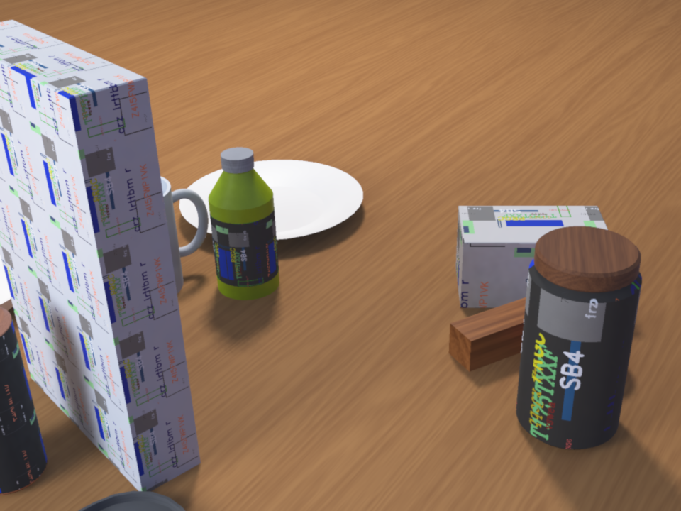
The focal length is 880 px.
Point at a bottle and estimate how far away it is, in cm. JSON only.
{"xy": [243, 228], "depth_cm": 81.2}
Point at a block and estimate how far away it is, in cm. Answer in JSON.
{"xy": [488, 336], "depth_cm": 73.4}
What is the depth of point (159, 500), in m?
0.614
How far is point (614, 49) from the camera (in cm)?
151.8
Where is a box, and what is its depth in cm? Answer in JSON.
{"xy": [93, 253], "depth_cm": 53.4}
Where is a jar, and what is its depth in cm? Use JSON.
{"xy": [577, 336], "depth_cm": 60.0}
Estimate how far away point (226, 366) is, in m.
0.758
